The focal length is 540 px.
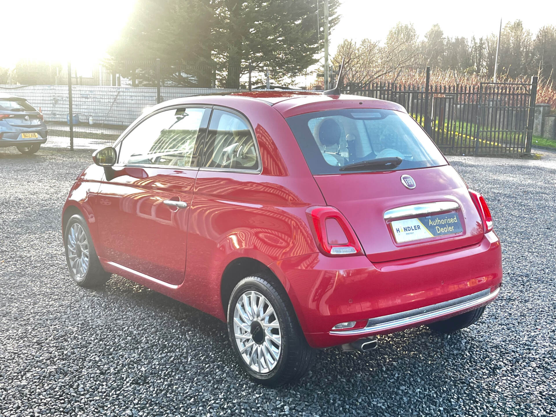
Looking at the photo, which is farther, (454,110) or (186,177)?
(454,110)

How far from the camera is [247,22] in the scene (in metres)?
26.2

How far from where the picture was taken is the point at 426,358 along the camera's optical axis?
11.7 ft

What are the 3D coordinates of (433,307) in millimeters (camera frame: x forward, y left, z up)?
(3066, -874, -561)

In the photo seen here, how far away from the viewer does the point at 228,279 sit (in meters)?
3.46

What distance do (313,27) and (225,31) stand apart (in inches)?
225

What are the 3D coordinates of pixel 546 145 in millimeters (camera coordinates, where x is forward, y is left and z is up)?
(24047, -11845, 2784)

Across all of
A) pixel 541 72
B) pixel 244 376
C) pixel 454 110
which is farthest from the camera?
pixel 541 72

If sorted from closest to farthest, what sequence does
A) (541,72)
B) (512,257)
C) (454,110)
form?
(512,257) → (454,110) → (541,72)

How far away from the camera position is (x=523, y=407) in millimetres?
2982

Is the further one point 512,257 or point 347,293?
point 512,257

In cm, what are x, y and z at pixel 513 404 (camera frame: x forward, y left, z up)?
(301, -130, -108)

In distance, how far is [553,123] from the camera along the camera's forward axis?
2689 cm

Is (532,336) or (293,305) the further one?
(532,336)

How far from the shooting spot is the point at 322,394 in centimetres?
312

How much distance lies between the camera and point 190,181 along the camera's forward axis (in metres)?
3.69

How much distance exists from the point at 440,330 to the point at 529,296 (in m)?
1.28

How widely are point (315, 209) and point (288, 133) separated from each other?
56 centimetres

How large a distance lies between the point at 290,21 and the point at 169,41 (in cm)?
615

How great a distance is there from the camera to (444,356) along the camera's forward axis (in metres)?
3.61

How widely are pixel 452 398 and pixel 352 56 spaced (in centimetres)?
2606

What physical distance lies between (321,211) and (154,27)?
27.4 metres

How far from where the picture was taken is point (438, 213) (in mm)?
3205
